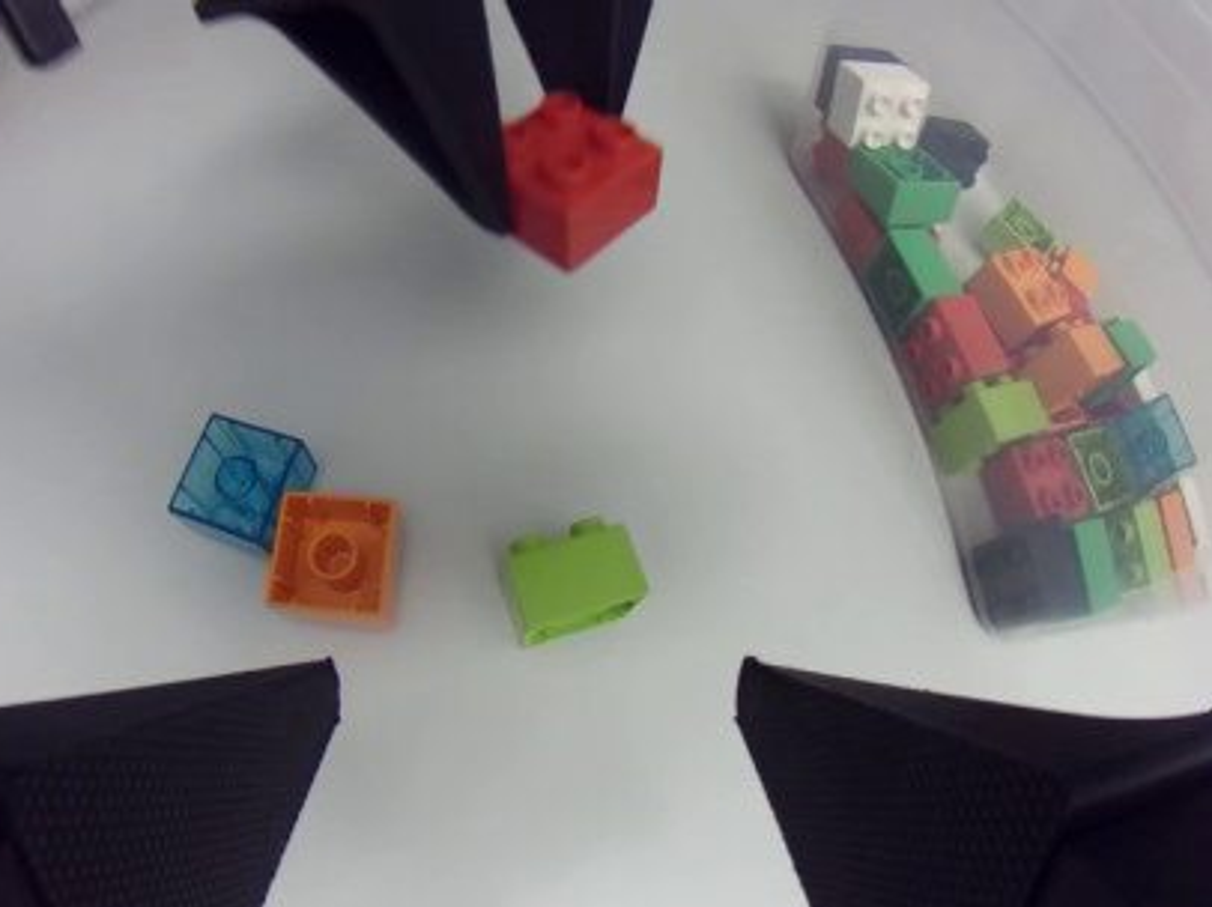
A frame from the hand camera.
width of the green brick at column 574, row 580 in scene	2 centimetres
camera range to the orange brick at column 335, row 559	18 centimetres
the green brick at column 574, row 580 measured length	3 centimetres
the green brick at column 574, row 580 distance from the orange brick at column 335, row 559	7 centimetres
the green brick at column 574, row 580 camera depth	16 centimetres
